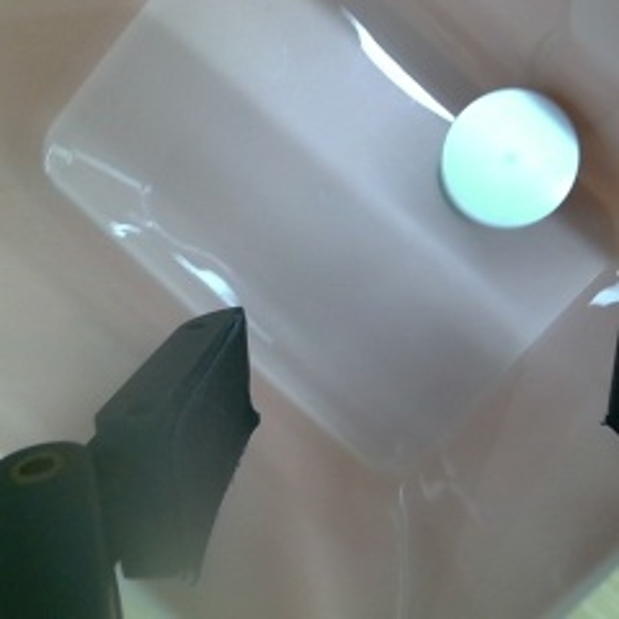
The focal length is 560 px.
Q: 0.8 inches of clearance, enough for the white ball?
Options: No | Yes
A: No
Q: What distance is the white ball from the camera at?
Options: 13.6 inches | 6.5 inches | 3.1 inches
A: 6.5 inches
